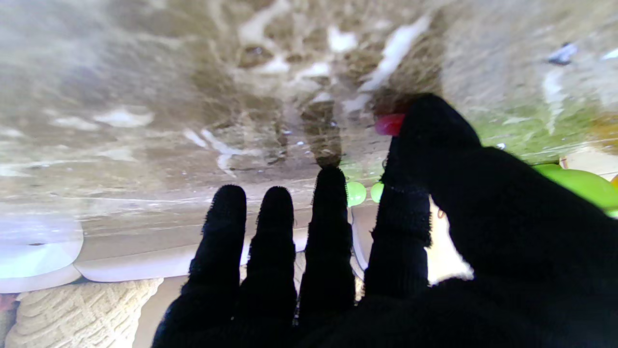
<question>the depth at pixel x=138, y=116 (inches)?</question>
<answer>3.0 in</answer>
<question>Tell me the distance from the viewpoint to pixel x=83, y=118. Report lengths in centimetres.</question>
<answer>7.5 cm</answer>
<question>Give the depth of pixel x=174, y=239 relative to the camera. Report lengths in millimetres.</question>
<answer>493 mm</answer>
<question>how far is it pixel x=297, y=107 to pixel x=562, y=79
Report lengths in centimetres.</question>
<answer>8.6 cm</answer>
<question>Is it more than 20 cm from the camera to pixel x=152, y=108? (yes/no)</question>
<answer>no</answer>
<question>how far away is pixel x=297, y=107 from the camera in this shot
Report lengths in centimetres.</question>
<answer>8.3 cm</answer>
